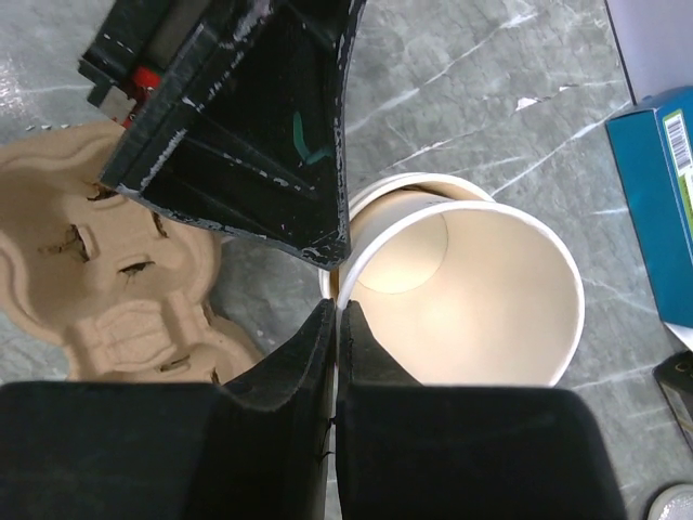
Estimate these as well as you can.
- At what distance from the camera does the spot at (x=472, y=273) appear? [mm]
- approx. 196mm
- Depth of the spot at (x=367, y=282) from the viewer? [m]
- approx. 0.221m
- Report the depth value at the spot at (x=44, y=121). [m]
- approx. 0.258m
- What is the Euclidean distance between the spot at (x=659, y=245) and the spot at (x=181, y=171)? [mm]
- approx. 374mm
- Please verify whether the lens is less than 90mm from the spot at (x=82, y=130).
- no
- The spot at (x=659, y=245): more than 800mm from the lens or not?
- no
